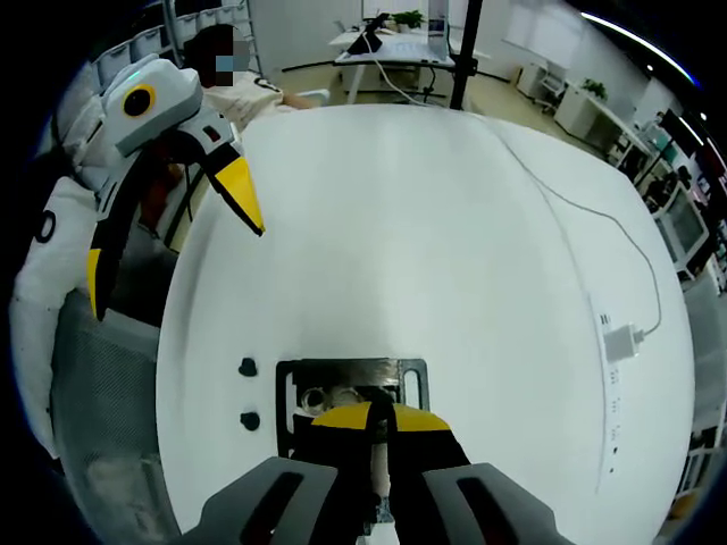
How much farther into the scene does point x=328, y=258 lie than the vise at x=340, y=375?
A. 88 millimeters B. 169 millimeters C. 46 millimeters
A
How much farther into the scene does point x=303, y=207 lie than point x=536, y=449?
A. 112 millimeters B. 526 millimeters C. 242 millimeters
A
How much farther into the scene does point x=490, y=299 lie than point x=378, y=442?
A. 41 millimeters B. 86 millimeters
B
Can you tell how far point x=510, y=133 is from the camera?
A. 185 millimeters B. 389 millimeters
B
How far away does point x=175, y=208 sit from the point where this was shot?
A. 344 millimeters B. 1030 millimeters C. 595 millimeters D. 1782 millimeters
B
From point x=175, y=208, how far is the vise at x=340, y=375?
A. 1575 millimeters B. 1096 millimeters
A
